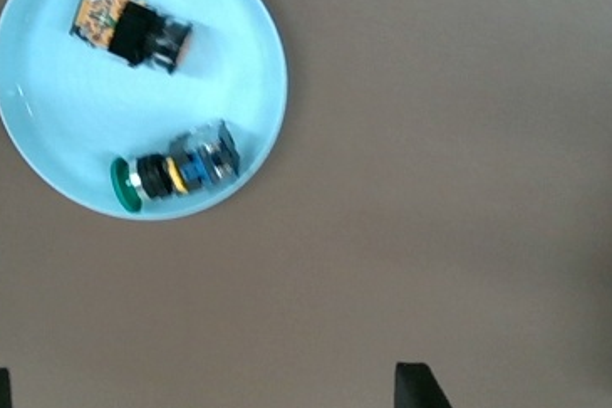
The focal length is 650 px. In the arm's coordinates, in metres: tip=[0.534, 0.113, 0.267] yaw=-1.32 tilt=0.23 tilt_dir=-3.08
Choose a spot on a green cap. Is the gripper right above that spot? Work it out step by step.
Green cap: at (121, 175)
Spot straight below the gripper: (249, 97)
Error right in the image ≈ -0.082 m
Error up in the image ≈ -0.044 m
Image right, in the arm's axes = (cos(yaw), sin(yaw)) = (cos(-1.32), sin(-1.32)) = (0.248, -0.969)
Image up, in the arm's axes = (-sin(yaw), cos(yaw)) = (0.969, 0.248)
Move = error right × image right + error up × image up = -0.082 × (0.248, -0.969) + (-0.044) × (0.969, 0.248) = (-0.063, 0.069) m
New position = tip + move = (0.534, 0.113) + (-0.063, 0.069) = (0.471, 0.182) m
Distance to move = √((-0.063)² + 0.069²) = 0.093 m
Lined up (within 0.02 m)? 0.093 ≥ 0.02, so no
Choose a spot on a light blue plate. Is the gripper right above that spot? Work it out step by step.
Light blue plate: at (77, 108)
Spot straight below the gripper: (249, 97)
Error right in the image ≈ -0.114 m
Error up in the image ≈ -0.006 m
Image right, in the arm's axes = (cos(yaw), sin(yaw)) = (cos(-1.32), sin(-1.32)) = (0.248, -0.969)
Image up, in the arm's axes = (-sin(yaw), cos(yaw)) = (0.969, 0.248)
Move = error right × image right + error up × image up = -0.114 × (0.248, -0.969) + (-0.006) × (0.969, 0.248) = (-0.034, 0.109) m
New position = tip + move = (0.534, 0.113) + (-0.034, 0.109) = (0.500, 0.222) m
Distance to move = √((-0.034)² + 0.109²) = 0.114 m
Lined up (within 0.02 m)? 0.114 ≥ 0.02, so no
